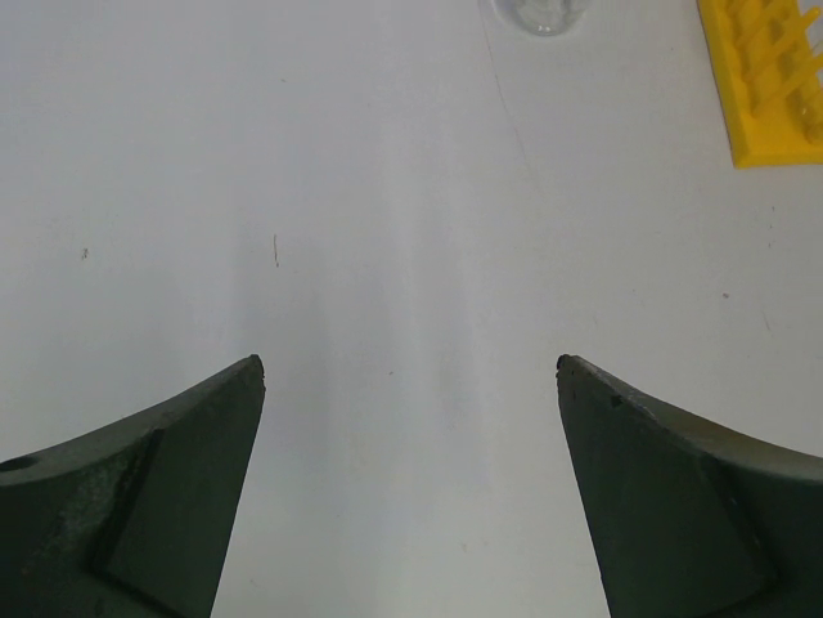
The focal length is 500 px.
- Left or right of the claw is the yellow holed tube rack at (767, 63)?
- right
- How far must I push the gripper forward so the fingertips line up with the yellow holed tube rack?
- 31.5 cm
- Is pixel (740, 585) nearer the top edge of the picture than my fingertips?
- no
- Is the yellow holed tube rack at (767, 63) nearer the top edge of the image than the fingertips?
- yes
